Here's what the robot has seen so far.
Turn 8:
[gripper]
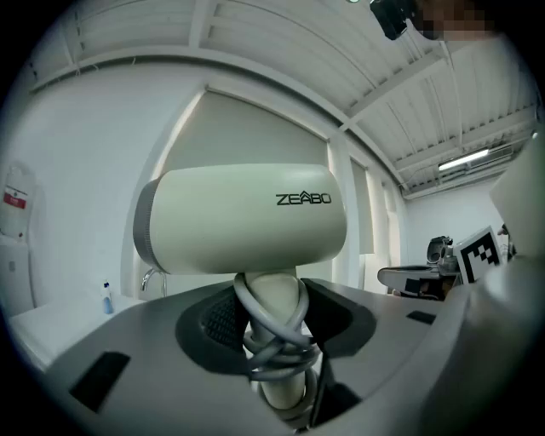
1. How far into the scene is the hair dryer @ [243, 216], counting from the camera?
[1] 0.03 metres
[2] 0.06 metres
[2]
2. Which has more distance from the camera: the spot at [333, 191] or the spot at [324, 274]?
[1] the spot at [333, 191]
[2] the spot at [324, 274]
[2]
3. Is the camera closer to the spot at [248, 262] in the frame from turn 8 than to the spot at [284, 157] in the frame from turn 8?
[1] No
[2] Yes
[2]
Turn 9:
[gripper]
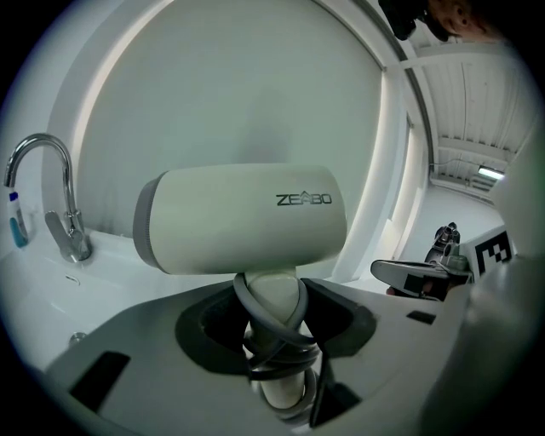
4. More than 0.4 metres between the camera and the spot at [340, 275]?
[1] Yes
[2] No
[1]
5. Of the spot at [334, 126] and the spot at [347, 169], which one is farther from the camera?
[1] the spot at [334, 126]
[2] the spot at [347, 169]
[2]
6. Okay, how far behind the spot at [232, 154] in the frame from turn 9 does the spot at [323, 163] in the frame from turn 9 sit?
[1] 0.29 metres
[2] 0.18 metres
[2]
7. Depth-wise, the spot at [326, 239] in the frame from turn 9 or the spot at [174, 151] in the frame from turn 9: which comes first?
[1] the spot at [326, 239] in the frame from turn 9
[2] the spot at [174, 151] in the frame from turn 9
[1]
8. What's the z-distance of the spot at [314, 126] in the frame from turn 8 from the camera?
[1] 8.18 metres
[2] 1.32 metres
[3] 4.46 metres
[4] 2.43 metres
[2]
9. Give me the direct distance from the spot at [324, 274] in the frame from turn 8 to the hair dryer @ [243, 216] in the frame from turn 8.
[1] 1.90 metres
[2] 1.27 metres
[2]
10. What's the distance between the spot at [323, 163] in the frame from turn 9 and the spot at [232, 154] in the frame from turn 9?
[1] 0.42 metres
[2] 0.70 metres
[1]
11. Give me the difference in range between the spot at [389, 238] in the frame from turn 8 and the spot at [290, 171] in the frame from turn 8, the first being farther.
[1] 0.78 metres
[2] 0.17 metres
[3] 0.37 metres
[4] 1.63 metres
[4]
